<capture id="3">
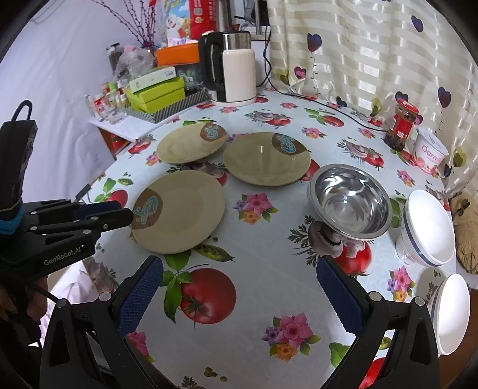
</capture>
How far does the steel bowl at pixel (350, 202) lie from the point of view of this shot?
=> 248 millimeters
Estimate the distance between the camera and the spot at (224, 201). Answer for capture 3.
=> 251 millimeters
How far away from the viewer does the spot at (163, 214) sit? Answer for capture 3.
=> 258 millimeters
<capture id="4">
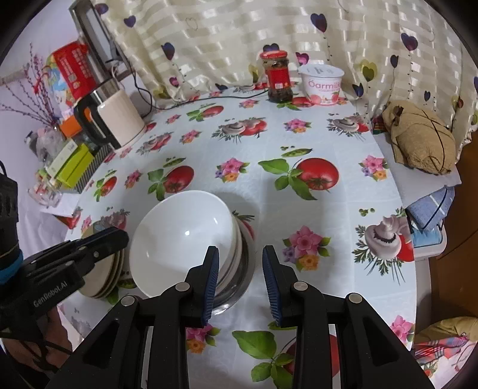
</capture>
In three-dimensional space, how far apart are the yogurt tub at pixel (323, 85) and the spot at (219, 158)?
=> 286 millimeters
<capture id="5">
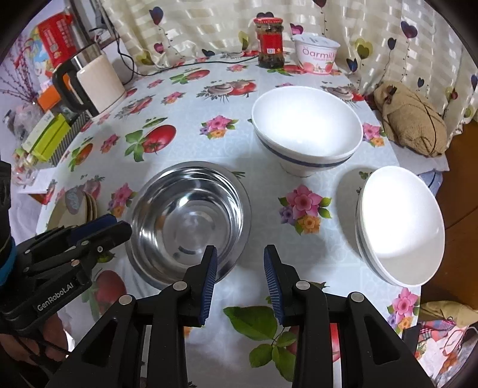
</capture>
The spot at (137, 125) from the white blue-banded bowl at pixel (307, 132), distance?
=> 318 millimeters
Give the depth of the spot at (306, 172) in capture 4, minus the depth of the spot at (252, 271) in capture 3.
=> 67 millimeters
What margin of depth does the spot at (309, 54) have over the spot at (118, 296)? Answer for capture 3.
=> 353 millimeters
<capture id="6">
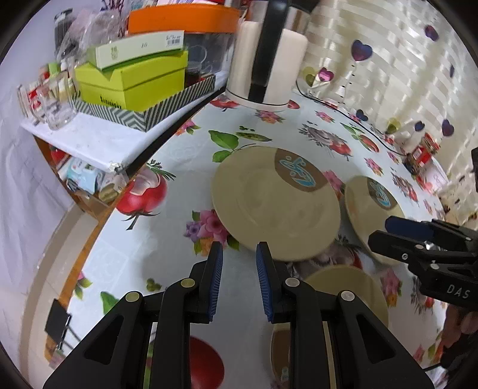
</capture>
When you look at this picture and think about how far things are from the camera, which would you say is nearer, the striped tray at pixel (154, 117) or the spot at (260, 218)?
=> The spot at (260, 218)
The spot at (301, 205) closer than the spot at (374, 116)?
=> Yes
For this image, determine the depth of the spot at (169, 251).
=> 156 millimeters
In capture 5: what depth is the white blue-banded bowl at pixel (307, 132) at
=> 185 millimeters
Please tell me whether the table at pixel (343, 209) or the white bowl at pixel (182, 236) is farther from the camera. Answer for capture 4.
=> The table
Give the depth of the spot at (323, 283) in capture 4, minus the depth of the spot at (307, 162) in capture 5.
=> 38 millimeters
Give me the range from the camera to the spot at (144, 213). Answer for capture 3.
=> 255 millimeters
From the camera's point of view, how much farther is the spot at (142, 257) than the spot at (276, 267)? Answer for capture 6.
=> 56 millimeters
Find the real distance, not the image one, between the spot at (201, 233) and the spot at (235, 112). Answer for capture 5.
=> 203 millimeters
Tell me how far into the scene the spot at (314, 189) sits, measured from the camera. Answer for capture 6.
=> 211 millimeters
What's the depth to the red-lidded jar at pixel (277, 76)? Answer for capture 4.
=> 343 millimeters
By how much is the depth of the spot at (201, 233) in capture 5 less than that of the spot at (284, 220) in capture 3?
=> 57 millimeters
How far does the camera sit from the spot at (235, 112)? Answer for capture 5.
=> 273 millimeters
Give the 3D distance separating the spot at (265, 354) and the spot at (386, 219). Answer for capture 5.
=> 178 millimeters
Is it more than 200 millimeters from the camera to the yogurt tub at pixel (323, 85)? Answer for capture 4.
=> Yes
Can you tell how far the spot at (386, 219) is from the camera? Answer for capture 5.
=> 145 millimeters
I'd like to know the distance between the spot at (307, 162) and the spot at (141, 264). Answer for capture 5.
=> 165 millimeters
